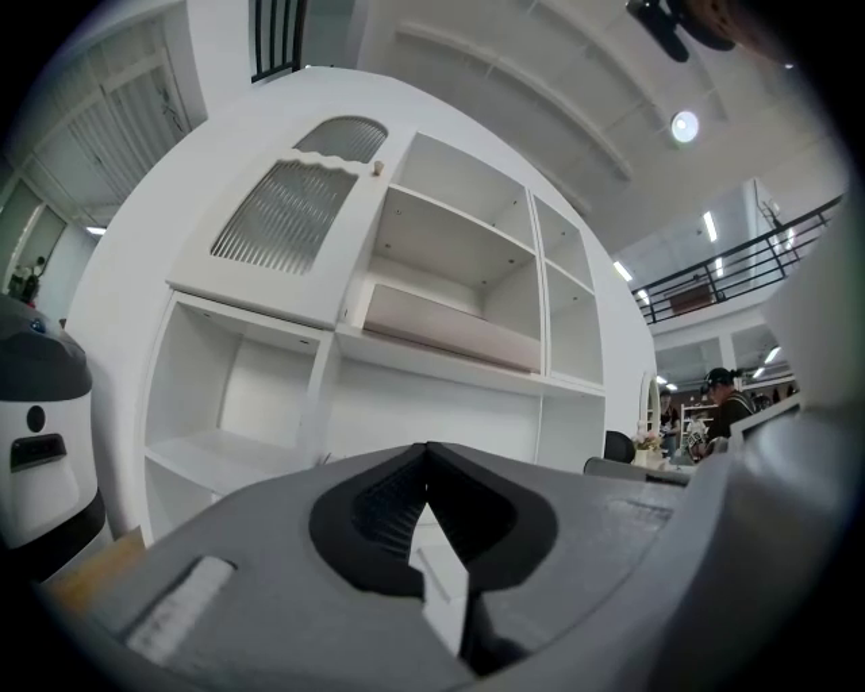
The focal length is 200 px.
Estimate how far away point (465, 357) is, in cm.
33.0
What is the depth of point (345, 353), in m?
0.438
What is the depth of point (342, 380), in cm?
48.9
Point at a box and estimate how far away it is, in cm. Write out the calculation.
Position in the image: (445, 330)
Opposite edges: (449, 352), (460, 311)
Span in pixels = sqrt((460 - 449)^2 + (352 - 311)^2) = 42 px
Real span: about 6.5 cm
Depth = focal length * real span / span in pixels = 200 * 6.5 / 42 = 31.0 cm
